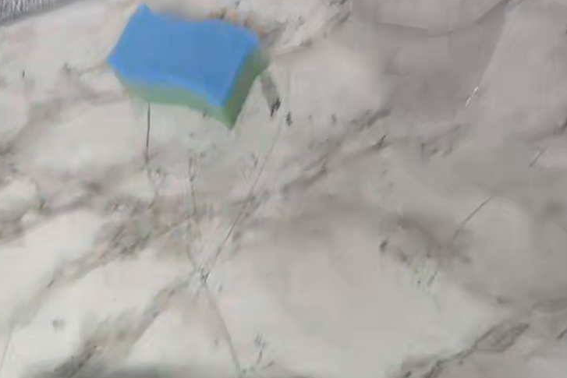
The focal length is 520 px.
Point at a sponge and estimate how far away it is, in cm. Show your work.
Pixel: (193, 62)
Edge pixels: (174, 103), (201, 19)
Size in pixels = sqrt((201 - 174)^2 + (103 - 19)^2) = 88 px
True size ≈ 6.1 cm
Distance = focal length * true size / size in pixels = 520 * 6.1 / 88 = 36.0 cm
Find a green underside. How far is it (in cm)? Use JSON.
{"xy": [152, 92], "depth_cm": 39.0}
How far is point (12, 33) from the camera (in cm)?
49.8
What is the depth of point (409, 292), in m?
0.287
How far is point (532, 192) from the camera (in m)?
0.293
